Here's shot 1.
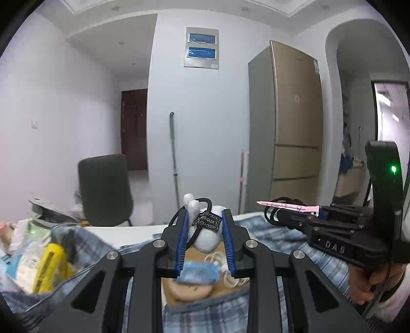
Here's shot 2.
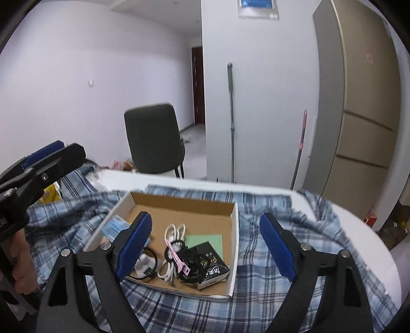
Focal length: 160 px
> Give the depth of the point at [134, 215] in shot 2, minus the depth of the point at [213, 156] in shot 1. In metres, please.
-1.13m
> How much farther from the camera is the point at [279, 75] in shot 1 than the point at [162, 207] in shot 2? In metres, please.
0.52m
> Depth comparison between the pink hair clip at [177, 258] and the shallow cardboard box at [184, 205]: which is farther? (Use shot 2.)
the shallow cardboard box
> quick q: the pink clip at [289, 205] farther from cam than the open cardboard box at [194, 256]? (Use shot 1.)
nope
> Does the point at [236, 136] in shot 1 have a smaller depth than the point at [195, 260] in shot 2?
nope
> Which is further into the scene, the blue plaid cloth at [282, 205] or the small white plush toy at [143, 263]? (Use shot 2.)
the blue plaid cloth
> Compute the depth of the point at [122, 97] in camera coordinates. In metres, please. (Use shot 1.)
3.35m
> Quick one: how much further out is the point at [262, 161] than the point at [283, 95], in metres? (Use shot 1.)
0.32m
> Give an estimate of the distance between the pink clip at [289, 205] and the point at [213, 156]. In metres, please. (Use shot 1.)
1.29m
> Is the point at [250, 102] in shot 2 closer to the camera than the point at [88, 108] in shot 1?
yep
